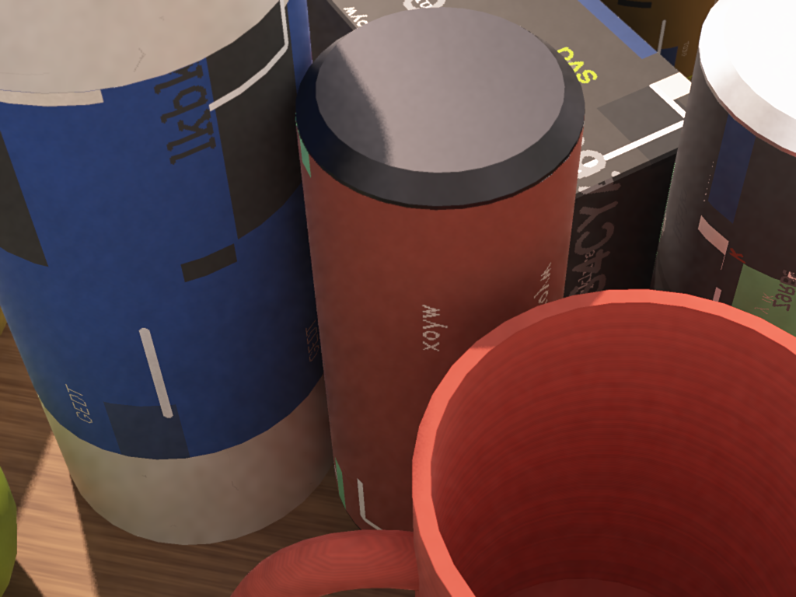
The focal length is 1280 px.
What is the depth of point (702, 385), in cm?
24.3
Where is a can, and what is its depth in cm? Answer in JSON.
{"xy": [427, 219], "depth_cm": 22.0}
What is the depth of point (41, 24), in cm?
19.7
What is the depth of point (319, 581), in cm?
21.5
